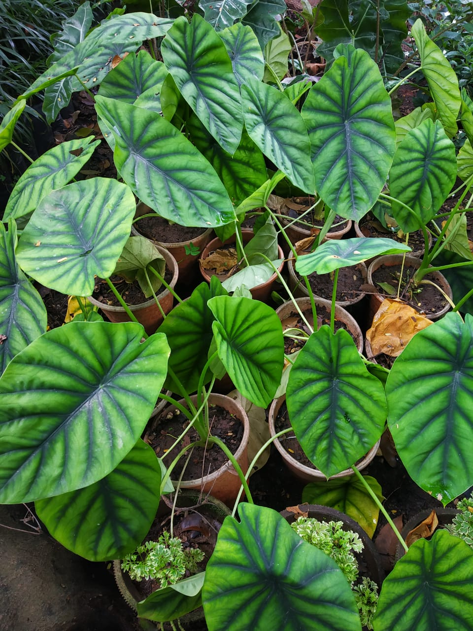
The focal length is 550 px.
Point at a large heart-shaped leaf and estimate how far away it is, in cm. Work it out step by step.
Pixel: (350, 133)
Endpoints: (350, 46), (351, 218)
Size in the image = sqrt((351 - 350)^2 + (218 - 46)^2) = 172 px
Real size ≈ 29.3 cm
Depth = focal length * real size / size in the image = 550 * 29.3 / 172 = 93.7 cm
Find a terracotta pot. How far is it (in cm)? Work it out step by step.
Pixel: (182, 502)
Endpoints: (132, 608), (209, 495)
Size in the image = sqrt((209 - 132)^2 + (608 - 495)^2) = 137 px
Real size ≈ 23.8 cm
Depth = focal length * real size / size in the image = 550 * 23.8 / 137 = 95.5 cm
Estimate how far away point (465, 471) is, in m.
0.725
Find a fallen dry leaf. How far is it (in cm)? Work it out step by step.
Pixel: (394, 327)
Endpoints: (371, 349), (414, 309)
Size in the image = sqrt((414 - 371)^2 + (349 - 309)^2) = 59 px
Real size ≈ 12.7 cm
Depth = focal length * real size / size in the image = 550 * 12.7 / 59 = 118.4 cm
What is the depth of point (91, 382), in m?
0.720
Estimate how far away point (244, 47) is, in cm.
113.1
